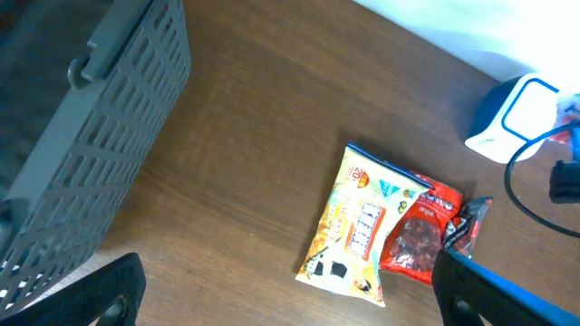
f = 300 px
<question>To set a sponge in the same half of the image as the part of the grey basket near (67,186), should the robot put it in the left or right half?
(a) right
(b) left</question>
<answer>(b)</answer>
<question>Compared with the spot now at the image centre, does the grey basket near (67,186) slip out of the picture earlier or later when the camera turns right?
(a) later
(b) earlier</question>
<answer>(b)</answer>
